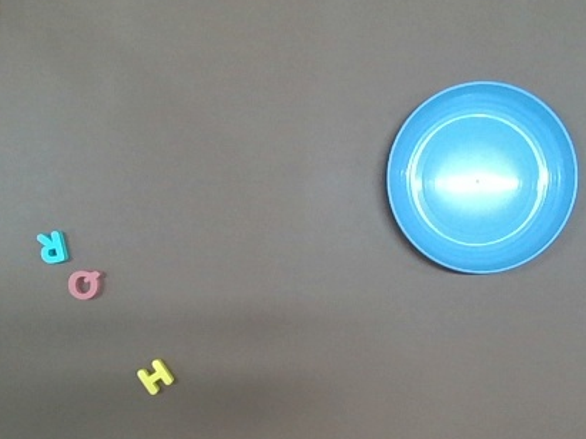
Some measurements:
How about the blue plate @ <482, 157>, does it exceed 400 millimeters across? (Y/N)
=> N
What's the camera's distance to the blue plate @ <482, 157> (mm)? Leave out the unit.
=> 584
